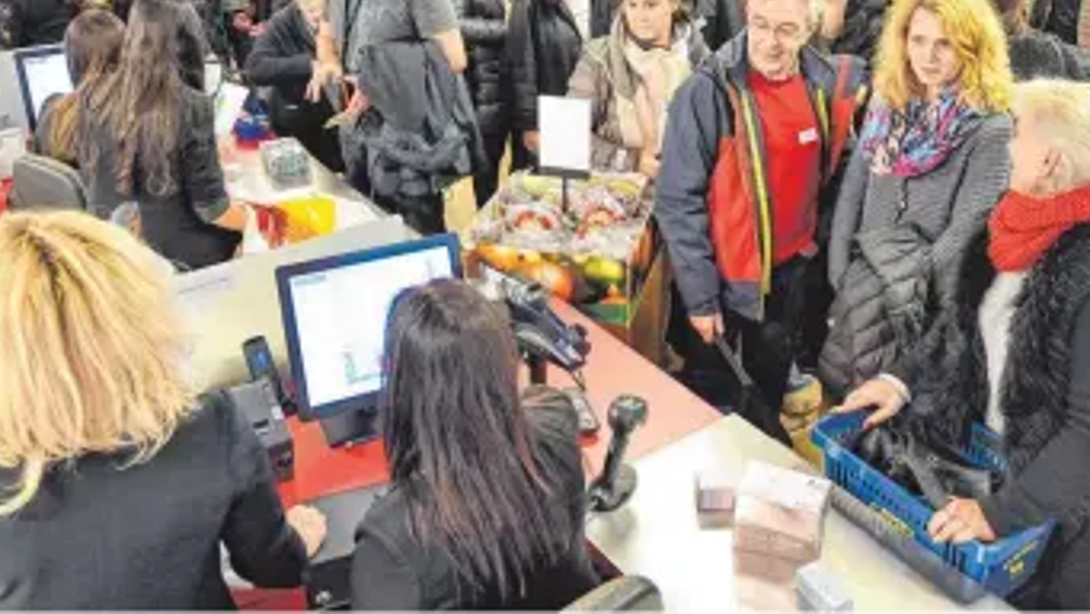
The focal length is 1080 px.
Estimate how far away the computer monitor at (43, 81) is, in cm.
413.7
